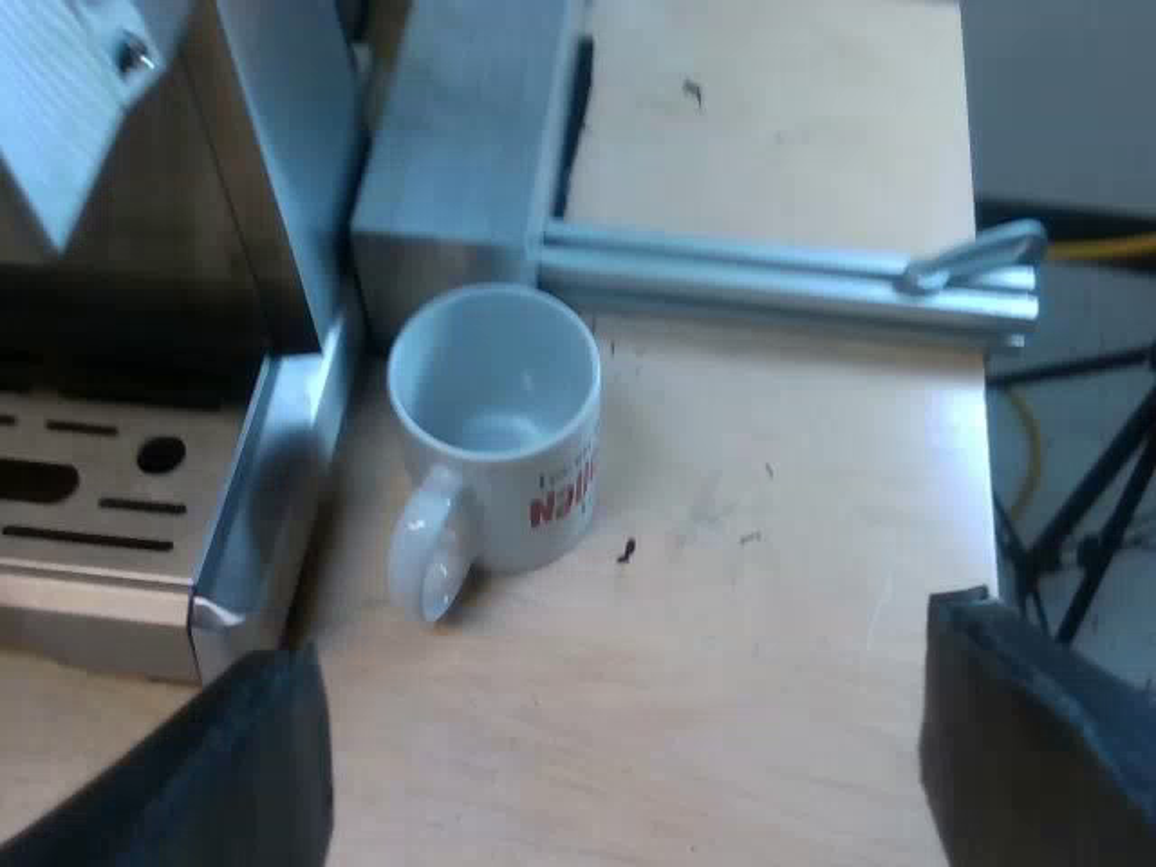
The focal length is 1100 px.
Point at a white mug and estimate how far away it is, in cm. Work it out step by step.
Pixel: (495, 371)
Endpoints: (493, 284), (495, 569)
Span in pixels = √((495 - 493)² + (569 - 284)²) = 285 px
True span ≈ 12.1 cm
Depth = focal length × true span / span in pixels = 1100 × 12.1 / 285 = 46.7 cm
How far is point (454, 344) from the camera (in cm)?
45.0
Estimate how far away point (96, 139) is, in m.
0.28
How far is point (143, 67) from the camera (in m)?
0.30
